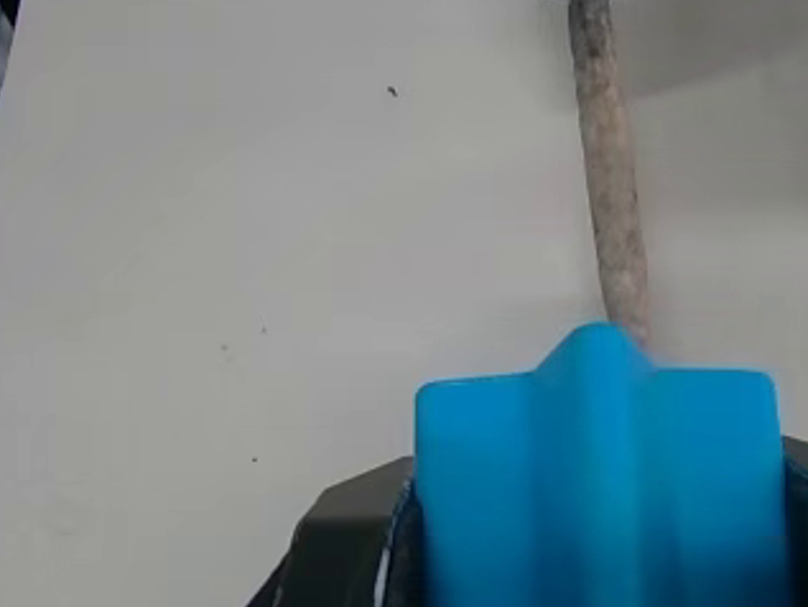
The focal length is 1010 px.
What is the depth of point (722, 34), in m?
0.119
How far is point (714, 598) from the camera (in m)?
0.078
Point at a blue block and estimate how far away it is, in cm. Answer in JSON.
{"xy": [600, 488], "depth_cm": 7.7}
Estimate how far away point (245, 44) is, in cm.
12.7
